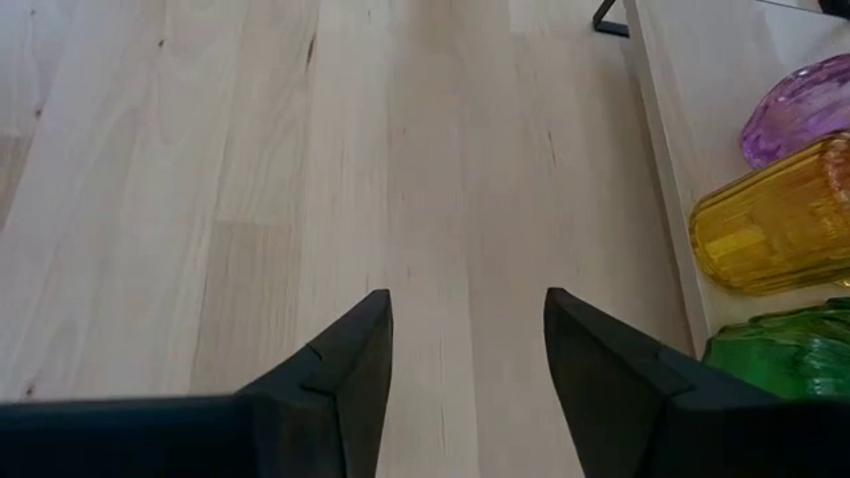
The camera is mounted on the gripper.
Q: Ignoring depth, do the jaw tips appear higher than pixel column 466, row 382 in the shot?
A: Yes
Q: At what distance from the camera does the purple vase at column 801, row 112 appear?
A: ~0.234 metres
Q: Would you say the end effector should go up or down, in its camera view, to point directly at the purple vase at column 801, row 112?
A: Up
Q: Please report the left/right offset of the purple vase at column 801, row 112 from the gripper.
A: Right by 0.195 metres
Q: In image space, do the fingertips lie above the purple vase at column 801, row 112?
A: No
